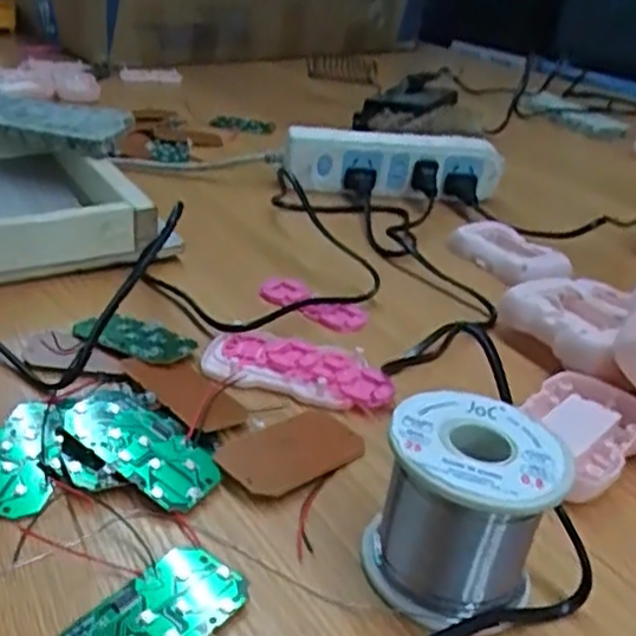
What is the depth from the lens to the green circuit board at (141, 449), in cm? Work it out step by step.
Opposite edges: (78, 400), (208, 494)
True size parallel to the image plane ≈ 7.3 cm
Size in the image = √((208 − 78)² + (494 − 400)²) = 160 px
Focal length ≈ 740 px
Distance from the camera = focal length × true size / size in the image = 740 × 7.3 / 160 = 33.8 cm
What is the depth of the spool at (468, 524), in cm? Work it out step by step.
Opposite edges: (508, 403), (418, 623)
True size parallel to the image plane ≈ 8.8 cm
Size in the image = √((508 − 418)² + (623 − 403)²) = 238 px
Distance from the camera = focal length × true size / size in the image = 740 × 8.8 / 238 = 27.4 cm
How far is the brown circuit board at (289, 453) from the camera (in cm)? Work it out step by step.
Opposite edges: (232, 479), (354, 431)
True size parallel to the image plane ≈ 6.1 cm
Size in the image = √((354 − 232)² + (479 − 431)²) = 131 px
Distance from the camera = focal length × true size / size in the image = 740 × 6.1 / 131 = 34.5 cm
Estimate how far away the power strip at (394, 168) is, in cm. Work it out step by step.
Opposite edges: (283, 157), (503, 172)
True size parallel to the image plane ≈ 19.8 cm
Size in the image = √((503 − 283)² + (172 − 157)²) = 221 px
Distance from the camera = focal length × true size / size in the image = 740 × 19.8 / 221 = 66.3 cm
